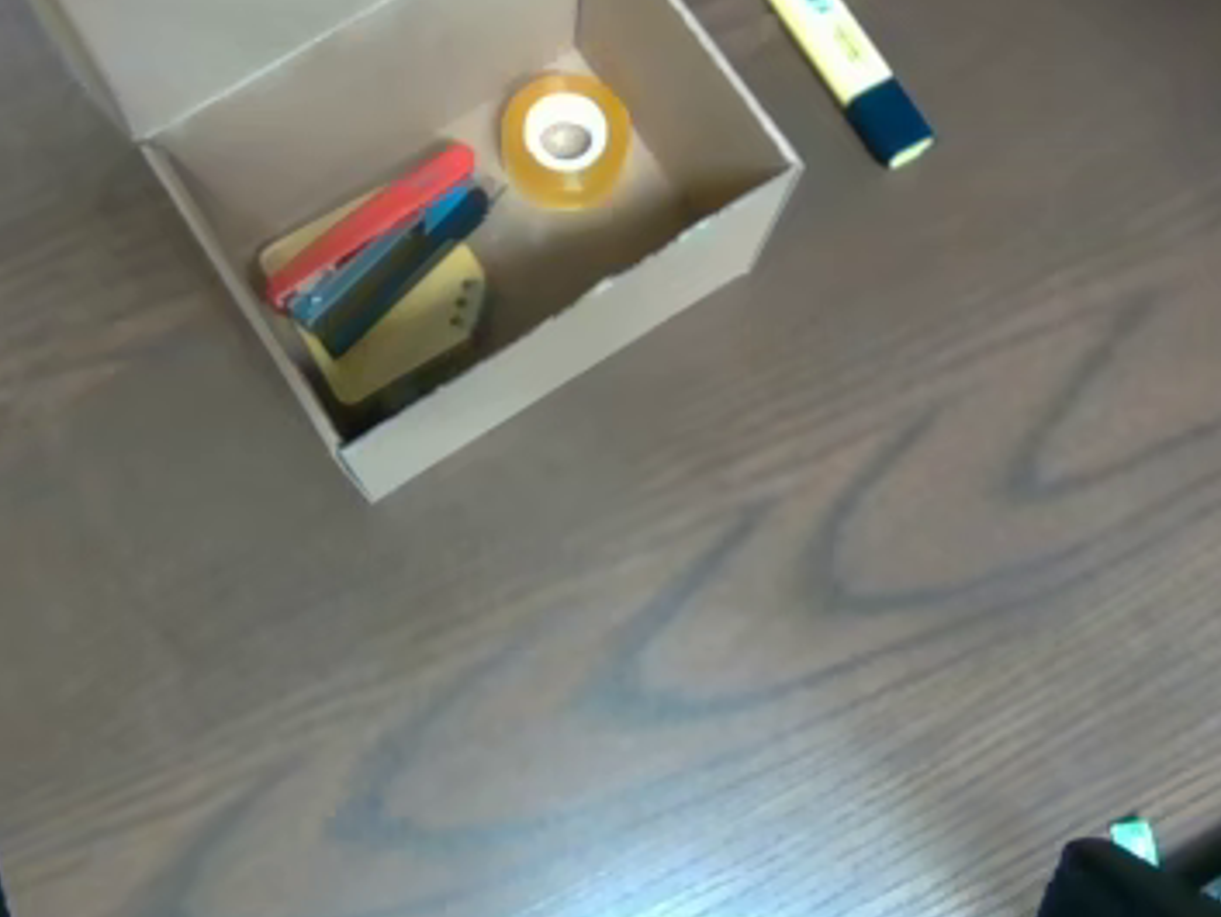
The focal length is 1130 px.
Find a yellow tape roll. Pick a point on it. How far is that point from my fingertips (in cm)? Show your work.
Where the fingertips would meet: pixel (498, 896), depth ≈ 9.5 cm
Yellow tape roll: pixel (565, 122), depth ≈ 48.7 cm
Ahead = object depth - fingertip depth = 48.7 - 9.5 = 39.2 cm
Right of the fingertips ≈ 2.5 cm
Down from the fingertips ≈ -19.7 cm
Distance = √(ahead² + right² + down²) = √(39.2² + 2.5² + (-19.7)²) = 43.9 cm
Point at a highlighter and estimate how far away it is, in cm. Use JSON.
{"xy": [890, 122], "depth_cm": 48.3}
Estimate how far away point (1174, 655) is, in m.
0.456
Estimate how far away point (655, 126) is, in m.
0.478
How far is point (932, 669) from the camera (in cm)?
45.7
